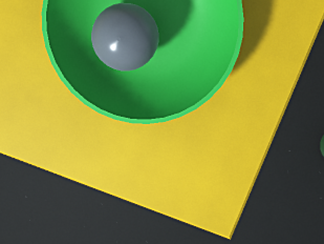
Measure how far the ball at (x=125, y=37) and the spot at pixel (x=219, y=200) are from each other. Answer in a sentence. I'd say 14 cm.
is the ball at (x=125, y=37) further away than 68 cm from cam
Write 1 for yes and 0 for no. 0
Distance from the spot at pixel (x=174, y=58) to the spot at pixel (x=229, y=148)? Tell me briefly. Straight line: 7 cm.
